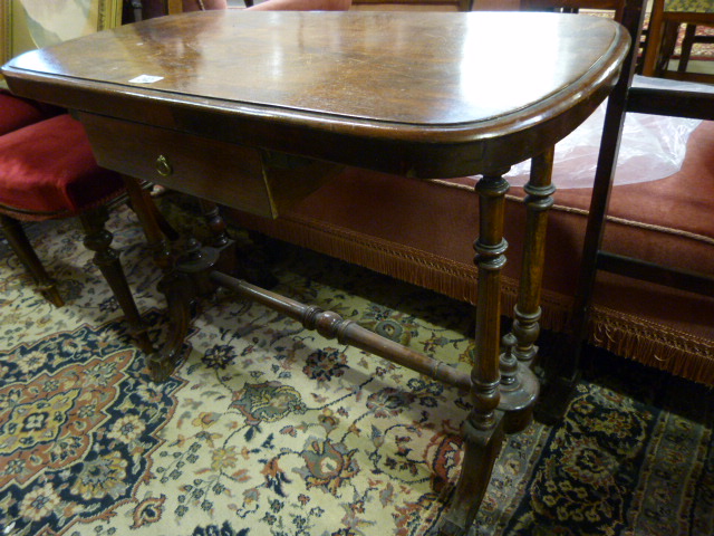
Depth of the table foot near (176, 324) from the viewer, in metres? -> It's 1.616 metres away.
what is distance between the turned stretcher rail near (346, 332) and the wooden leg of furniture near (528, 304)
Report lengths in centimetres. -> My estimate is 34.2 centimetres.
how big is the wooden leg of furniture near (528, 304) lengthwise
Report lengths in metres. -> I make the wooden leg of furniture near (528, 304) about 0.505 metres.
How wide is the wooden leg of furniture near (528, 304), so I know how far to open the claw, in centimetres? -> roughly 4.1 centimetres
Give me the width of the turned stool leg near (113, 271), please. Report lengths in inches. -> I'd say 1.6 inches.
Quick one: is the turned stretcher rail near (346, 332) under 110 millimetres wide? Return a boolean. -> true
